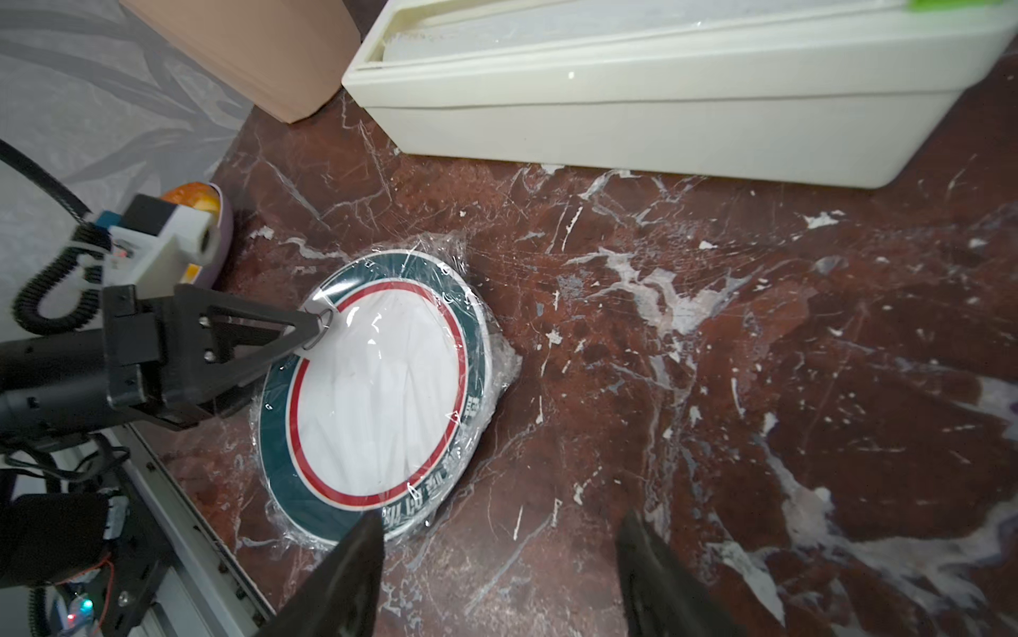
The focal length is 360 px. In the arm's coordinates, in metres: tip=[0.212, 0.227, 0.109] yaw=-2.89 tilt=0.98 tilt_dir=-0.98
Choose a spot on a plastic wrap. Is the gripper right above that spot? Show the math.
Plastic wrap: at (373, 412)
Going straight down, the gripper lands at: (590, 514)
Gap right in the picture ≈ -0.140 m
Gap up in the picture ≈ 0.055 m
Picture right, in the arm's axes = (cos(yaw), sin(yaw)) = (cos(-2.89), sin(-2.89)) = (-0.969, -0.249)
Picture up, in the arm's axes = (-sin(yaw), cos(yaw)) = (0.249, -0.969)
Move = gap right · picture right + gap up · picture up = -0.140 · (-0.969, -0.249) + 0.055 · (0.249, -0.969) = (0.149, -0.018) m
Target = tip + move = (0.212, 0.227) + (0.149, -0.018) = (0.361, 0.209) m
Distance to move = √(0.149² + (-0.018)²) = 0.150 m
Lined up (within 0.02 m)? 0.150 ≥ 0.02, so no
